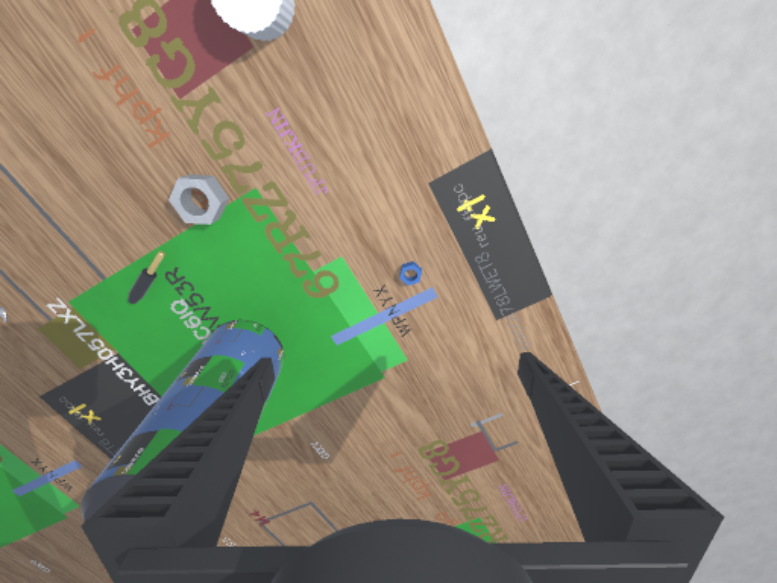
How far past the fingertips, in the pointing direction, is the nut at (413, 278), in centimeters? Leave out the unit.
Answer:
9.3
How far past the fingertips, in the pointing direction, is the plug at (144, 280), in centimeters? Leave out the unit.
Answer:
9.0
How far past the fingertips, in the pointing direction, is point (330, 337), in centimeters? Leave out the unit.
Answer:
9.6
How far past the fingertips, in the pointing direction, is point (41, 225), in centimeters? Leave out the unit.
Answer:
10.0
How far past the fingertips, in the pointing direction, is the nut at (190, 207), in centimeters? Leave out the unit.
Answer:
9.2
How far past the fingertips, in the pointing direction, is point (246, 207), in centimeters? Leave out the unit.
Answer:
9.9
